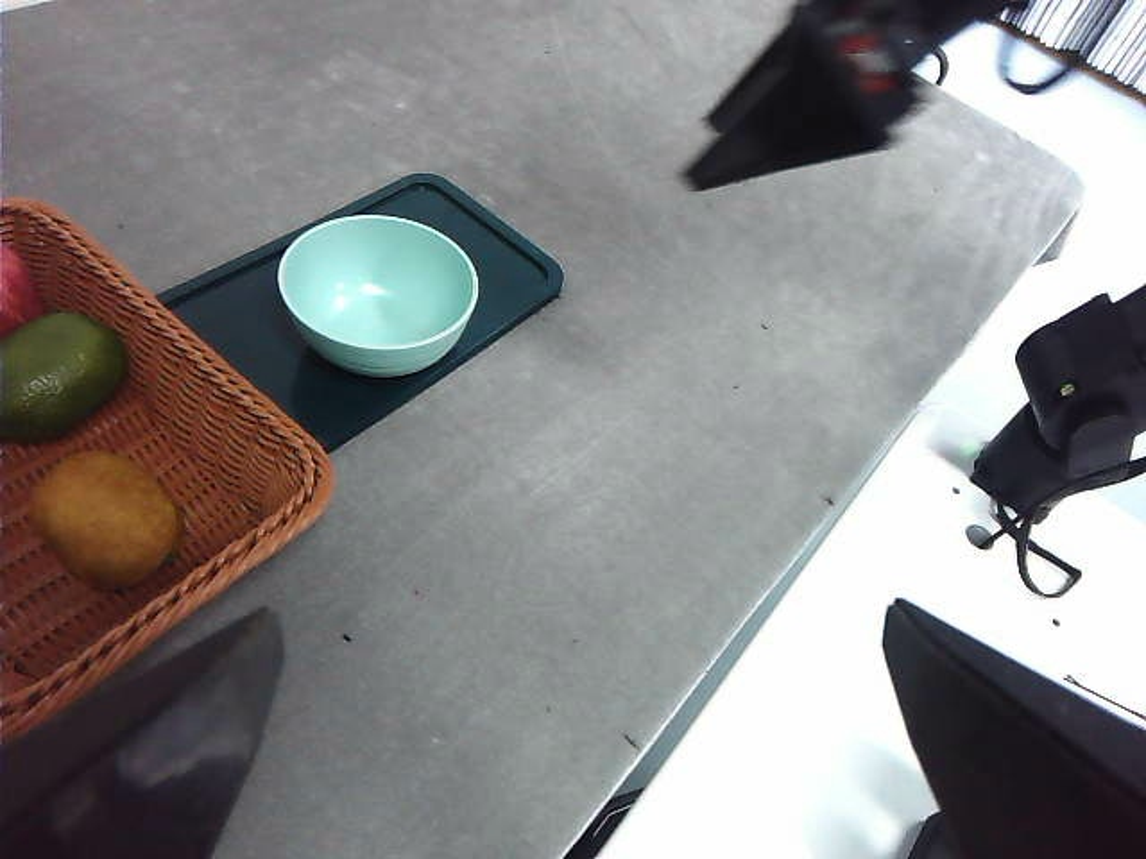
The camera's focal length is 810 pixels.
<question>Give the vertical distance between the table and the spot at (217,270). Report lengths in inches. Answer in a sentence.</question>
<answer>It's 0 inches up.</answer>
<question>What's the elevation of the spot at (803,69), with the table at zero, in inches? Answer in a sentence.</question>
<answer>Its height is 10 inches.</answer>
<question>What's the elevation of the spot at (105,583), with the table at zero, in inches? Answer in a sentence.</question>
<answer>Its height is 1 inch.</answer>
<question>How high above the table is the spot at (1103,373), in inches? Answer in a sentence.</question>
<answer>Its height is 5 inches.</answer>
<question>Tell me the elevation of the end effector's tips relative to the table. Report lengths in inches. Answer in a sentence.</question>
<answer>I'd estimate 12 inches.</answer>
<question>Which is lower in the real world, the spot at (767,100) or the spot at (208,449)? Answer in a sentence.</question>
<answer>The spot at (208,449) is lower.</answer>
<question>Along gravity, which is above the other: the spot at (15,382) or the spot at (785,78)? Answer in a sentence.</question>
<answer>The spot at (785,78) is higher.</answer>
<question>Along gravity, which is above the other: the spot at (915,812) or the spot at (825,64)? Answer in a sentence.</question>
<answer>It's the spot at (825,64).</answer>
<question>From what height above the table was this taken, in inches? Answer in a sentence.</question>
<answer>It's 17 inches up.</answer>
